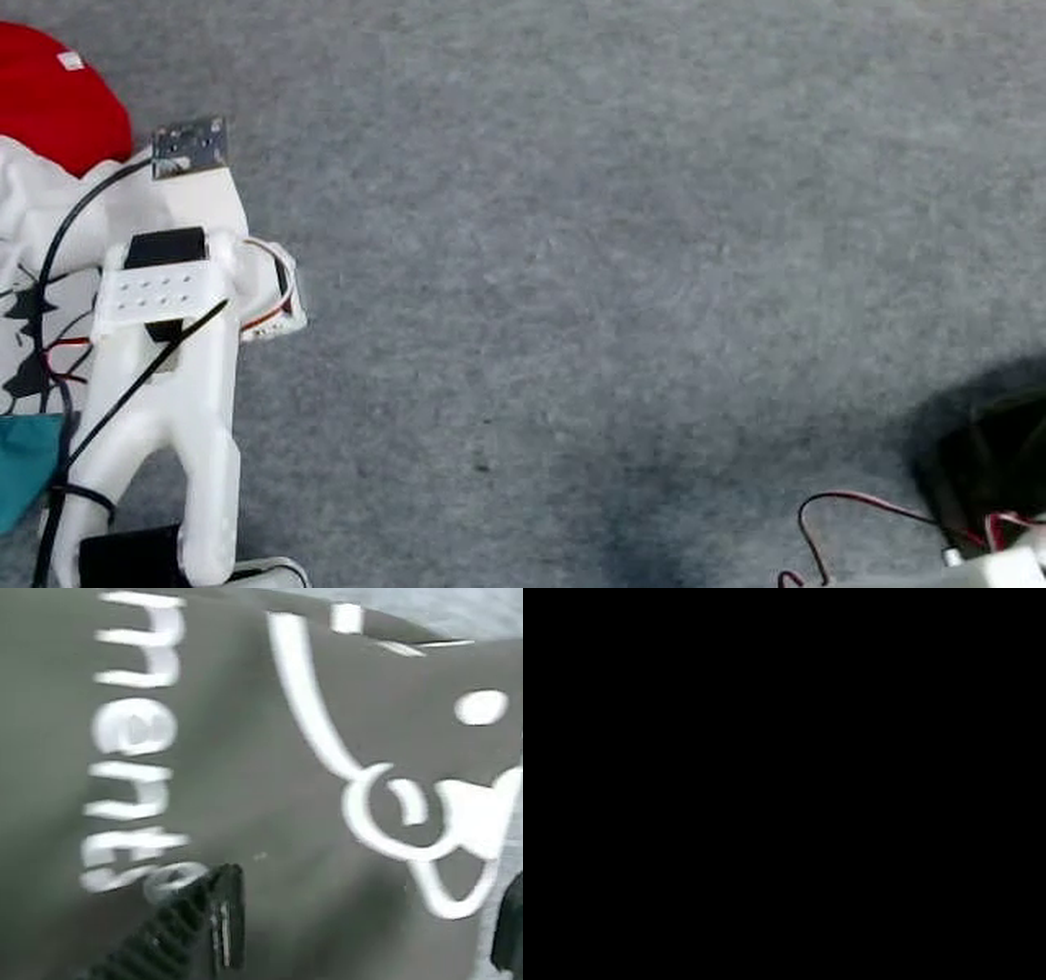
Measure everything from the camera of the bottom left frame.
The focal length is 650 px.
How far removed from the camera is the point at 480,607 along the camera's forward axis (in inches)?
6.72

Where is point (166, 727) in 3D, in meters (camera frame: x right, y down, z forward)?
(-0.021, -0.013, 0.145)

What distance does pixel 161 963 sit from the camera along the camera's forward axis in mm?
102

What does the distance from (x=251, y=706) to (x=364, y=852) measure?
0.048 metres

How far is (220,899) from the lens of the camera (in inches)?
4.61

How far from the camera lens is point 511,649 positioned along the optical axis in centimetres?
16.5

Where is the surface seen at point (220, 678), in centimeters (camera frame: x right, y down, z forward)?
(-0.9, -2.4, 14.6)

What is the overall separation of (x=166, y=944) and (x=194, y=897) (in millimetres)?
13

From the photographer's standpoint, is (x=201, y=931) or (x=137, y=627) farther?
(x=137, y=627)

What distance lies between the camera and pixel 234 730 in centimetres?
15.2

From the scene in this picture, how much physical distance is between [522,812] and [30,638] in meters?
0.133

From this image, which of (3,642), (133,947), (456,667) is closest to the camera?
(133,947)

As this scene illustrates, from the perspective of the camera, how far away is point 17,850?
0.144 metres

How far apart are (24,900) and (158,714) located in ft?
0.166

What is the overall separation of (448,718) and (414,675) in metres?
0.015

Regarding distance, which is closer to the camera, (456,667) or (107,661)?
(107,661)

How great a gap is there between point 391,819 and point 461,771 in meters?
0.023

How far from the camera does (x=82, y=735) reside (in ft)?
0.465

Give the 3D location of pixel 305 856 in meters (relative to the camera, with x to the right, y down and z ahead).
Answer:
(0.011, 0.018, 0.164)

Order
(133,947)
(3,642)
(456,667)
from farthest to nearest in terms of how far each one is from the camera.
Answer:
(456,667) → (3,642) → (133,947)

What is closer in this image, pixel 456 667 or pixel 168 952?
pixel 168 952

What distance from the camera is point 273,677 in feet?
0.495

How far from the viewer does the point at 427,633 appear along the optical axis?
0.166 metres
